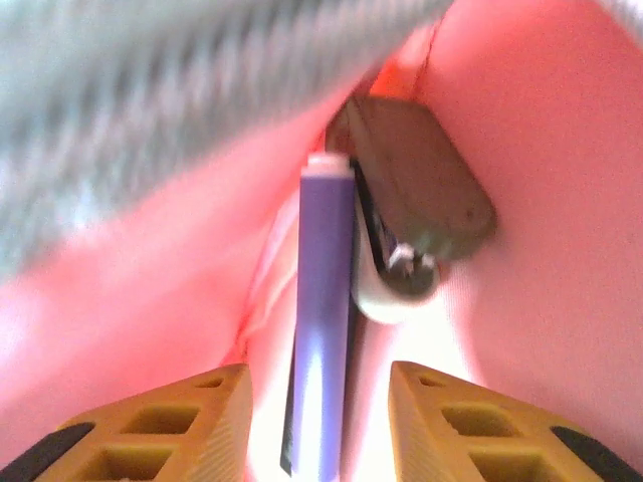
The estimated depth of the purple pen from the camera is 4 inches.
